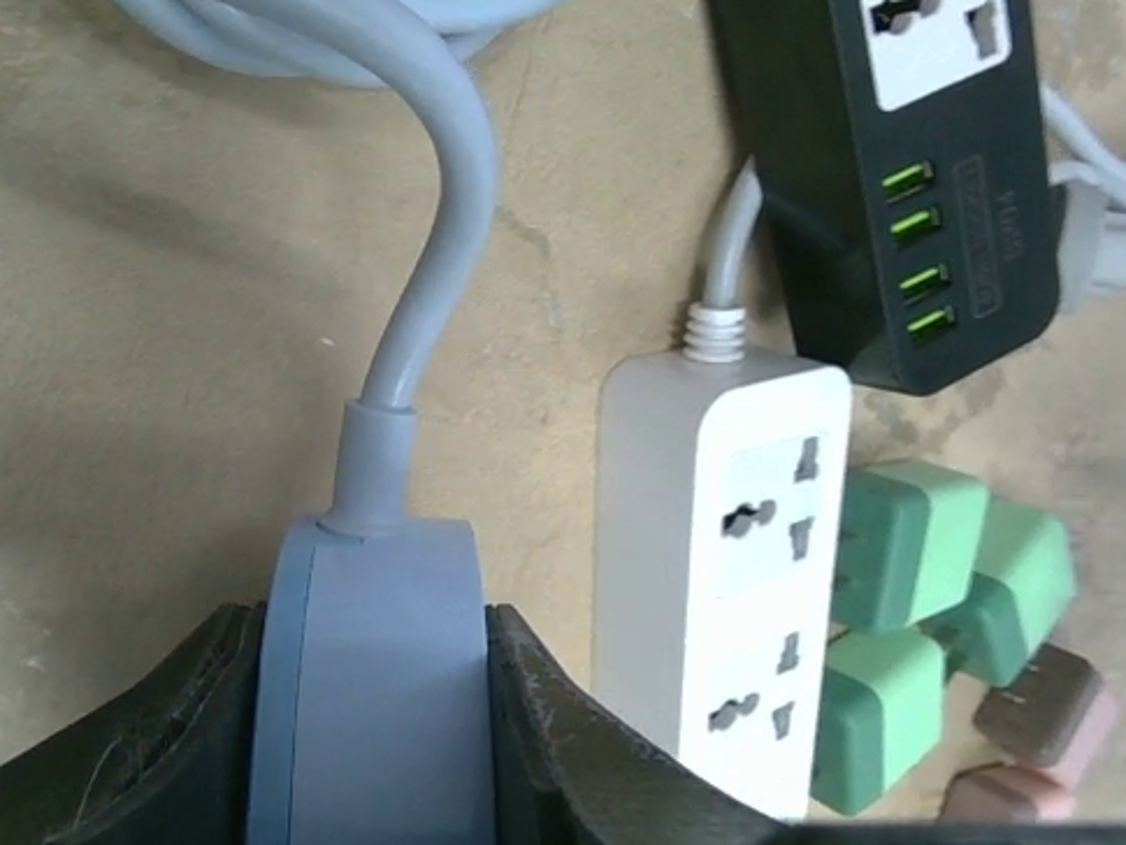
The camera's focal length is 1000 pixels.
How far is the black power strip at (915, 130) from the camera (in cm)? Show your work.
Physical span ≈ 5.9 cm
Opposite edges: (747, 149), (1040, 116)
Span in pixels = sqrt((1040 - 747)^2 + (149 - 116)^2) = 295 px
Depth = focal length * physical span / span in pixels = 1000 * 5.9 / 295 = 20.0 cm
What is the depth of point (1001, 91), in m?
0.199
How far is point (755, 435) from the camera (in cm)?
21.1
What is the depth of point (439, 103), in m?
0.113
